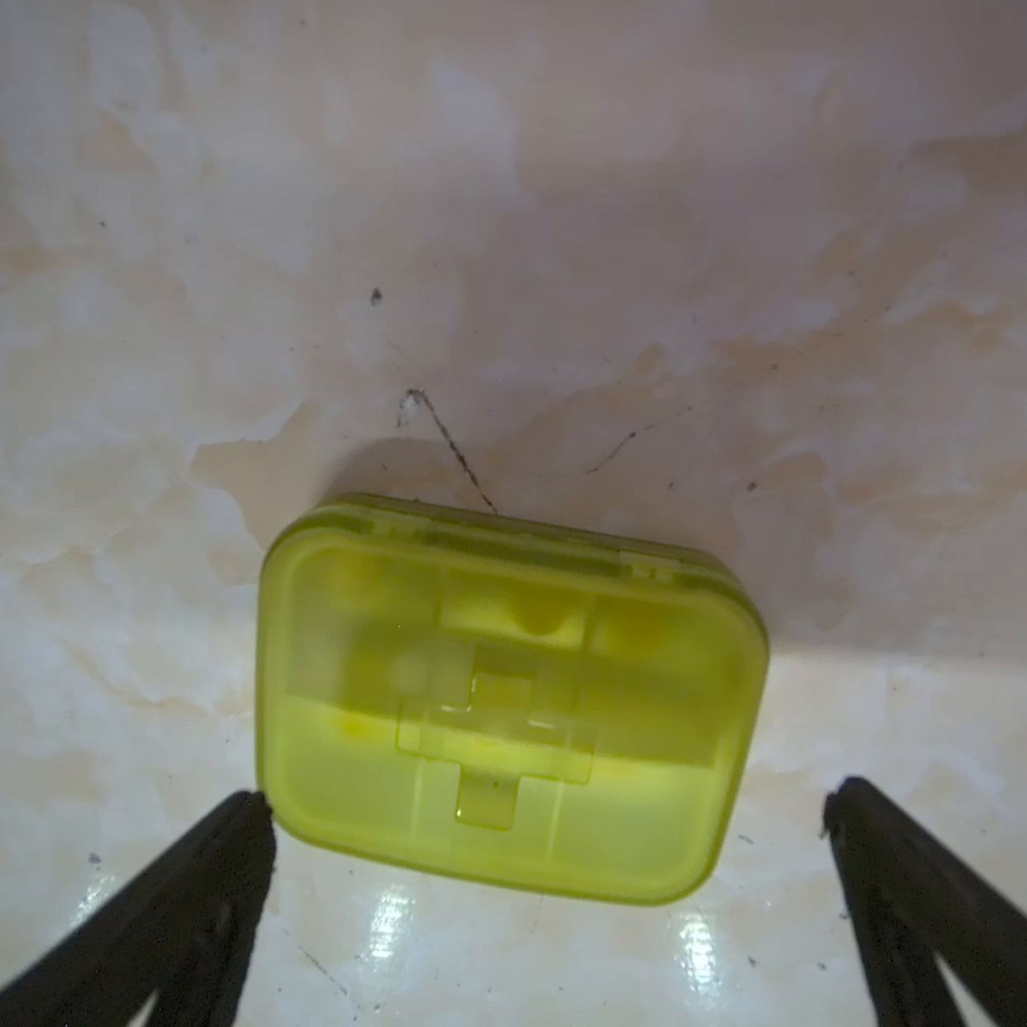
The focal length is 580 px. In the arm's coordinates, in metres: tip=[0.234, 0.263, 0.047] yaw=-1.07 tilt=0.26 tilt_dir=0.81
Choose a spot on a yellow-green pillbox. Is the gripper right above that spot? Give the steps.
Yellow-green pillbox: at (514, 701)
Where the gripper would land: (567, 745)
Gap right in the picture ≈ -0.011 m
Gap up in the picture ≈ 0.009 m
Picture right, in the arm's axes = (cos(yaw), sin(yaw)) = (cos(-1.07), sin(-1.07)) = (0.480, -0.877)
Picture up, in the arm's axes = (-sin(yaw), cos(yaw)) = (0.877, 0.480)
Move = gap right × picture right + gap up × picture up = -0.011 × (0.480, -0.877) + 0.009 × (0.877, 0.480) = (0.003, 0.014) m
Target = tip + move = (0.234, 0.263) + (0.003, 0.014) = (0.237, 0.277) m
Length of the move = √(0.003² + 0.014²) = 0.014 m
Lined up (within 0.02 m)? 0.014 < 0.02, so yes
